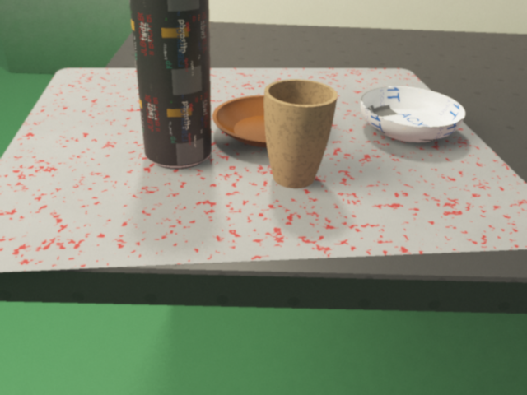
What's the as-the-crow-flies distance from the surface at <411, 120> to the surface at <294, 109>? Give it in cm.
approx. 18.2 cm
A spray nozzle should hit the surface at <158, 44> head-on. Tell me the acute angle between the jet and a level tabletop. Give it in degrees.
approx. 0°
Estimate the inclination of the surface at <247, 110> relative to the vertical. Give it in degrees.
approx. 55°
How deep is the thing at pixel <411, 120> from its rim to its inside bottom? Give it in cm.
approx. 1.8 cm
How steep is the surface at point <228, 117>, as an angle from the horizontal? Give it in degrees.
approx. 37°
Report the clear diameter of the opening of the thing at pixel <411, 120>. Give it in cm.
approx. 8.8 cm
